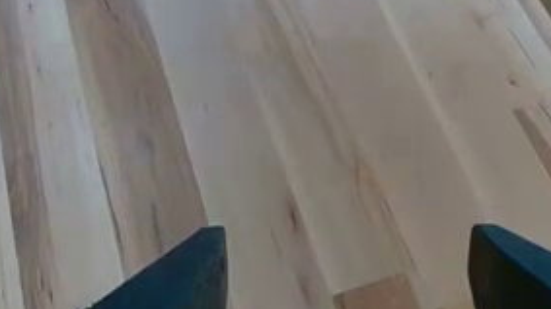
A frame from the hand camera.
Could you work out the distance between the surface at (156, 24) and the surface at (61, 113)? [cm] Just the number.

7.6

Tell me the distance between the camera and the surface at (183, 140). [cm] Just the number.

32.9

Camera-to-surface at (497, 306) range? [cm] Just the number.

9.3

What is the distance between the camera and the surface at (20, 2)? [cm] Just the number.

36.5

distance camera the surface at (156, 24)
[cm] Just the number.

36.4

Between the surface at (497, 306) and the surface at (183, 140), how far is it? [cm] Just the number.

25.1

